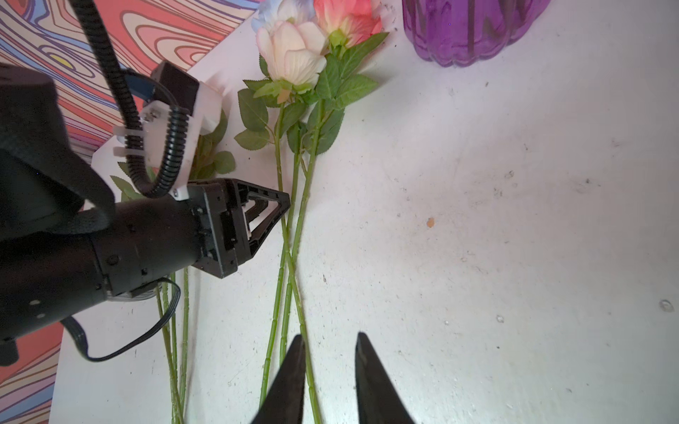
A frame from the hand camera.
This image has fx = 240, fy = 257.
- Depth to point column 593, row 262, please. I need it in cm.
- 15 cm.
- How big is the depth gap between point column 216, row 356 and point column 342, row 38 (cm)?
- 5 cm.
- Does the gap between the lens and point column 344, row 301 exceed 30 cm? (Y/N)
- N.
- Is point column 474, row 364 set back farther from the camera than point column 132, row 23? (Y/N)
- N.
